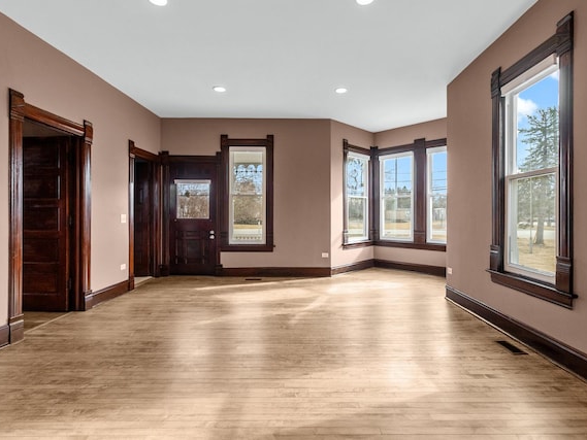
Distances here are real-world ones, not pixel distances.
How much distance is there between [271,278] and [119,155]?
10.6 ft

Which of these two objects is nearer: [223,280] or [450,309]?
[450,309]

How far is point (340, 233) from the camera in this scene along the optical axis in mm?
6797

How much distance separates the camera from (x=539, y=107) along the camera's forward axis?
3074 mm

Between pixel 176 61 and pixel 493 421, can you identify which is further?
pixel 176 61

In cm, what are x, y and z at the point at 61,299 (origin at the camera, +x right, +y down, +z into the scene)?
(-288, 99, 433)

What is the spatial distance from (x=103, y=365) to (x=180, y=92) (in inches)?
157

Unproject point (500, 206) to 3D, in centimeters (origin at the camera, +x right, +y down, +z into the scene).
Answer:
(219, -14, 352)

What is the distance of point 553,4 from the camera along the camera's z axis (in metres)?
2.75

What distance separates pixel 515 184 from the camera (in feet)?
11.2

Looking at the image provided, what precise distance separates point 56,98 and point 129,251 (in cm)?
245

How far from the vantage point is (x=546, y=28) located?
284 cm

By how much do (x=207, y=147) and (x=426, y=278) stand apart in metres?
4.85

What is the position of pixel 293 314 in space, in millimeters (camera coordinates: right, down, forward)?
(3, 1131, 4057)

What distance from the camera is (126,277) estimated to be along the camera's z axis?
5.38 m

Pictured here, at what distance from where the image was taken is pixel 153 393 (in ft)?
7.57

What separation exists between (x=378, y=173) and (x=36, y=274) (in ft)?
20.7

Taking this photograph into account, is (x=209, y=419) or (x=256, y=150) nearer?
(x=209, y=419)

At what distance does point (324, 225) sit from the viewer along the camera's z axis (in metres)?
6.55

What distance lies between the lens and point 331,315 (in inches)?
158

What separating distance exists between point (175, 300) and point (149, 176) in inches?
108

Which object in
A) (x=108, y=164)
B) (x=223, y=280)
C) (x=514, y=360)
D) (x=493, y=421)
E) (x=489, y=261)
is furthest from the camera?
(x=223, y=280)

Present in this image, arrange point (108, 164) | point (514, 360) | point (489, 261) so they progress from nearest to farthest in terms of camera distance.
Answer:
point (514, 360), point (489, 261), point (108, 164)
